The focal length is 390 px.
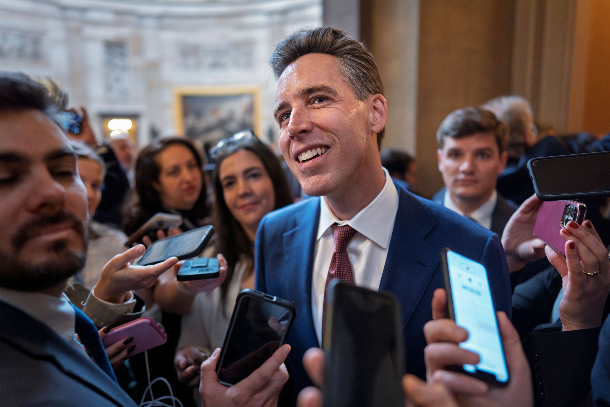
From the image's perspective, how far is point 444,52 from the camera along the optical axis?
423 centimetres

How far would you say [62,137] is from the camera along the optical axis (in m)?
1.09

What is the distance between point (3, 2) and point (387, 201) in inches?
583

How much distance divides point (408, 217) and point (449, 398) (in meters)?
0.83

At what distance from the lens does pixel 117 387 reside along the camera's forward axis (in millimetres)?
1012

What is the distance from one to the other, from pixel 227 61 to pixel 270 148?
13.1 metres

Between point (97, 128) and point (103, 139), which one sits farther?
point (97, 128)

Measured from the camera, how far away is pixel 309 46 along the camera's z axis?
1487mm

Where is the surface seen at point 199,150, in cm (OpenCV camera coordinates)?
(-89, -45, 332)

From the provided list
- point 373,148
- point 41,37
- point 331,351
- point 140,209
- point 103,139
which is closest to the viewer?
point 331,351

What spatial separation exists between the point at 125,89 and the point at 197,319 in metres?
13.9

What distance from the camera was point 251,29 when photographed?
1425 centimetres

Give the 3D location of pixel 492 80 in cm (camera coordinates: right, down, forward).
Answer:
(220, -144, 461)

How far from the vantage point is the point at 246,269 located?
7.30ft

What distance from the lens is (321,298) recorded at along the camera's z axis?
1.52 m

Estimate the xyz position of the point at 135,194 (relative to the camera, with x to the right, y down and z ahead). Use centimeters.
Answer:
(-130, -7, 301)

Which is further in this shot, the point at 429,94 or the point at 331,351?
the point at 429,94

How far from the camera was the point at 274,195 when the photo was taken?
252cm

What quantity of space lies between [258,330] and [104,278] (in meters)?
0.63

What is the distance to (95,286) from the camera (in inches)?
57.7

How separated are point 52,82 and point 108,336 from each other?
0.88 meters

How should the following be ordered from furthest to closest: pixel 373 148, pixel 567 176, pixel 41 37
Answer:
pixel 41 37 > pixel 373 148 > pixel 567 176

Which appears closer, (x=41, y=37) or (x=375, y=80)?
(x=375, y=80)
